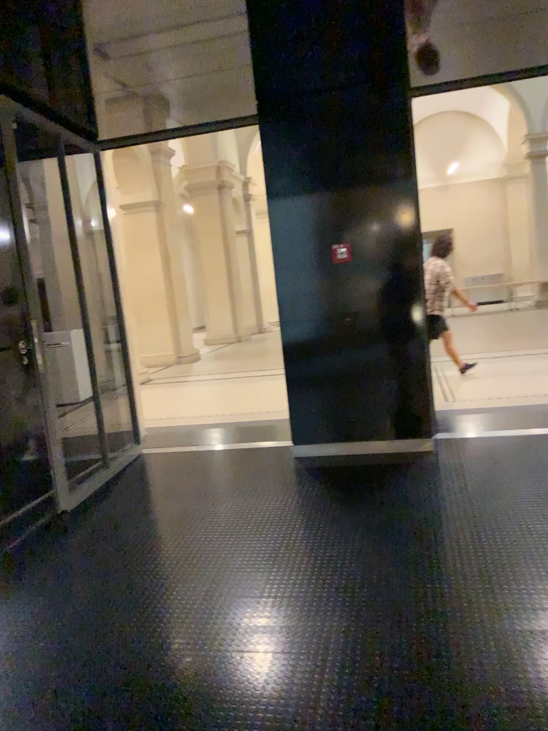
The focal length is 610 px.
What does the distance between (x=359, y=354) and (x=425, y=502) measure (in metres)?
1.25

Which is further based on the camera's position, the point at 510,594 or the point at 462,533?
the point at 462,533

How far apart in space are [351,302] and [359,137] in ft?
3.69

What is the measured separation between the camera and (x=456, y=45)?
3363mm

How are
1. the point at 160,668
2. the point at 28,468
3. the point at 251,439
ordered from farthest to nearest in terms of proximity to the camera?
1. the point at 251,439
2. the point at 28,468
3. the point at 160,668

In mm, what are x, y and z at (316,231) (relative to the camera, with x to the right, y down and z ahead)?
(293, -929, 4273)

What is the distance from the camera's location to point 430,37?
3.34m

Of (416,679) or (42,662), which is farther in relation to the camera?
(42,662)

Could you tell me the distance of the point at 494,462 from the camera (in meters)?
3.94

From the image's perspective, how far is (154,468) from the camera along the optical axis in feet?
14.8

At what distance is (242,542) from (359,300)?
1.92 meters

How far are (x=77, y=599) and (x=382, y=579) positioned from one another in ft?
4.77

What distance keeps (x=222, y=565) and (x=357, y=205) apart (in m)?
2.55

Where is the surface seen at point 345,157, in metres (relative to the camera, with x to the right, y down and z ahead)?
(0.48, -1.42, 4.18)

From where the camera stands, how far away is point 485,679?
2.05 meters

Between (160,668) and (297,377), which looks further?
(297,377)

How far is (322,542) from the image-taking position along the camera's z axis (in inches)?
124

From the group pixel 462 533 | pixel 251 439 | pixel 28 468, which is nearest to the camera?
pixel 462 533

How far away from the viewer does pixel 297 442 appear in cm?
456

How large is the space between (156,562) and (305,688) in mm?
1270

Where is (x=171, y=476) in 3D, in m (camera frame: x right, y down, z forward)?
(-0.74, 0.81, 4.32)

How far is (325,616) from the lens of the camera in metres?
2.51

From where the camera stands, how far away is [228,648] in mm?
2387
